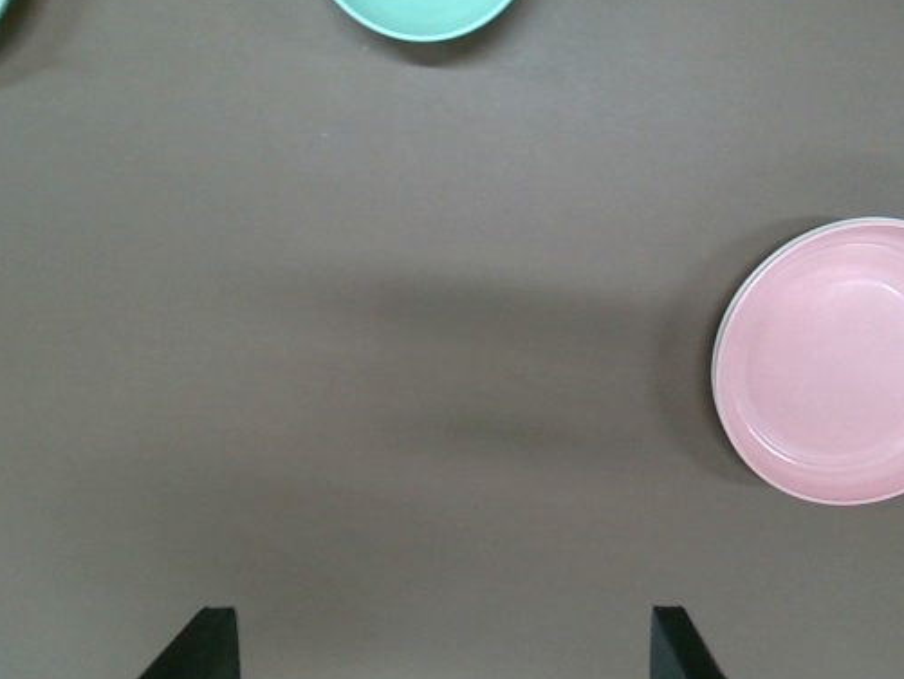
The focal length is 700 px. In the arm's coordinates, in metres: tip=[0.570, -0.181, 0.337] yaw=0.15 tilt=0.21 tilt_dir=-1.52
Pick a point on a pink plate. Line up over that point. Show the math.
Pink plate: pixel (857, 362)
Where the gripper would land: (486, 303)
Offset right in the image ≈ 0.261 m
Offset up in the image ≈ -0.042 m
Image right, in the arm's axes = (cos(yaw), sin(yaw)) = (cos(0.15), sin(0.15)) = (0.989, 0.149)
Image up, in the arm's axes = (-sin(yaw), cos(yaw)) = (-0.149, 0.989)
Move = offset right × image right + offset up × image up = 0.261 × (0.989, 0.149) + (-0.042) × (-0.149, 0.989) = (0.264, -0.003) m
Goal = tip + move = (0.570, -0.181) + (0.264, -0.003) = (0.834, -0.184) m
Length of the move = √(0.264² + (-0.003)²) = 0.264 m
Lined up already (within 0.02 m)? 0.264 ≥ 0.02, so no
